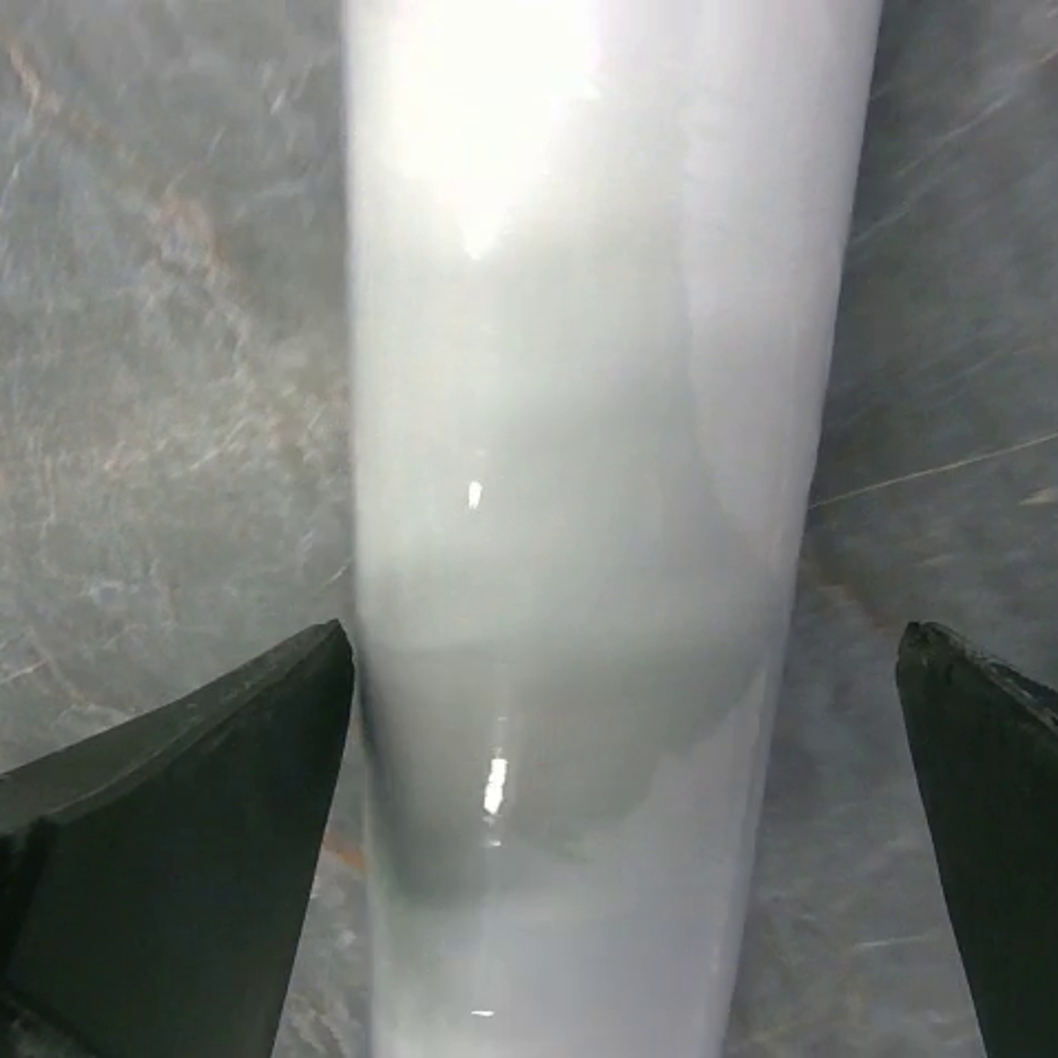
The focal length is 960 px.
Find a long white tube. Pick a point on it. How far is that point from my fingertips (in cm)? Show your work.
Where the fingertips would meet: at (624, 642), depth ≈ 15.0 cm
Long white tube: at (603, 144), depth ≈ 10.7 cm
Ahead = object depth − fingertip depth = 10.7 − 15.0 = -4.3 cm
Right of the fingertips ≈ -0.2 cm
Down from the fingertips ≈ -6.0 cm
Total distance = √(ahead² + right² + down²) = √((-4.3)² + (-0.2)² + (-6.0)²) = 7.4 cm
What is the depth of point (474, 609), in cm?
12.6
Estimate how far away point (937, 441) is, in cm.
17.6
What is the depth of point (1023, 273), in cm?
16.6
